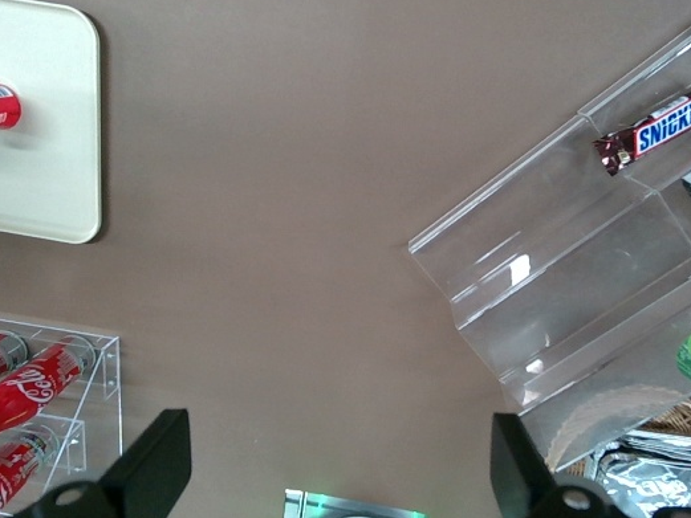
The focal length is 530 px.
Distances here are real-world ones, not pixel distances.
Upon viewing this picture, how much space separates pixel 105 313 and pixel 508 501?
65.7 cm

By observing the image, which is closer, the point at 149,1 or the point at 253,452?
the point at 149,1

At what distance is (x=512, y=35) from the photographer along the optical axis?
1.664ft

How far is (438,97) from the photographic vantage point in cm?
53.6

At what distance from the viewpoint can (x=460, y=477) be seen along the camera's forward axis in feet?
2.320

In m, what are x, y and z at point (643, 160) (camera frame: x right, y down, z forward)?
(0.309, -0.102, 0.522)

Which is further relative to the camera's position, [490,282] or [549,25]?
[490,282]

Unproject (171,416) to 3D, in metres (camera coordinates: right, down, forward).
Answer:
(-0.042, 0.038, 0.134)

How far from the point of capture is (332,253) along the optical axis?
24.12 inches

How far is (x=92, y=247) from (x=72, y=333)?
0.122 m

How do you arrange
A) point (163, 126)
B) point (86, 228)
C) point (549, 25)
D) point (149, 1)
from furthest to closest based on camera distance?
point (86, 228)
point (163, 126)
point (149, 1)
point (549, 25)

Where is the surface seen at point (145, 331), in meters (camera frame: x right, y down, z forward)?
(-0.249, 0.090, 0.687)

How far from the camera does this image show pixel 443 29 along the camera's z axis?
0.514 m

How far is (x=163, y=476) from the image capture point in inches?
5.10

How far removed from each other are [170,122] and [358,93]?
210 mm

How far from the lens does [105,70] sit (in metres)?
0.577

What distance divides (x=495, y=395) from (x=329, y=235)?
0.287 m

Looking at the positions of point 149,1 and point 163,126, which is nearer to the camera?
point 149,1

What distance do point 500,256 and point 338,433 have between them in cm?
31.8

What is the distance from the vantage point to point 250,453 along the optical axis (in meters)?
0.735

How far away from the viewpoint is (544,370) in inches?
23.77

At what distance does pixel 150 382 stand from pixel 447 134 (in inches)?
19.38

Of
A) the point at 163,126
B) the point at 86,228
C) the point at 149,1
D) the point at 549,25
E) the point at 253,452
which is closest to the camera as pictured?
the point at 549,25
